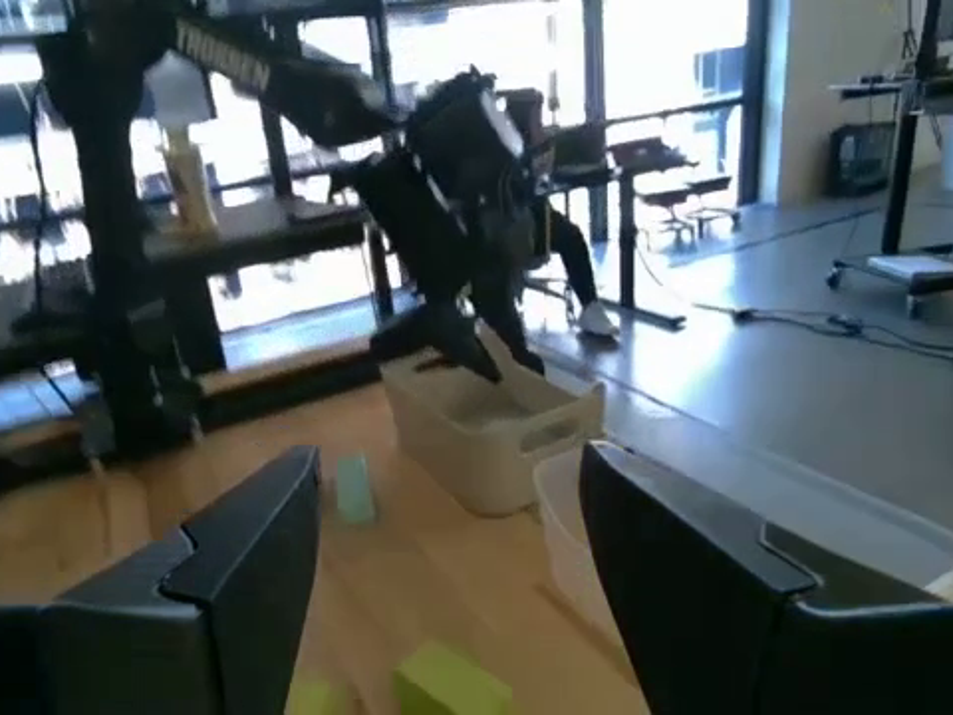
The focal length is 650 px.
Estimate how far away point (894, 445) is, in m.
2.040
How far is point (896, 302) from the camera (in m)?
3.063
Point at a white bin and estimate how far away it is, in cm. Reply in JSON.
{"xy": [872, 533], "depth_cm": 35.8}
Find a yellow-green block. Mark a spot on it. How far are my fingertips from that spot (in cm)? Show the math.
Where the fingertips would meet: at (458, 469), depth ≈ 10.9 cm
Yellow-green block: at (445, 686), depth ≈ 33.7 cm
Ahead = object depth - fingertip depth = 33.7 - 10.9 = 22.8 cm
Right of the fingertips ≈ 1.6 cm
Down from the fingertips ≈ 15.3 cm
Distance = √(ahead² + right² + down²) = √(22.8² + 1.6² + 15.3²) = 27.5 cm
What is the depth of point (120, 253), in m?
0.630
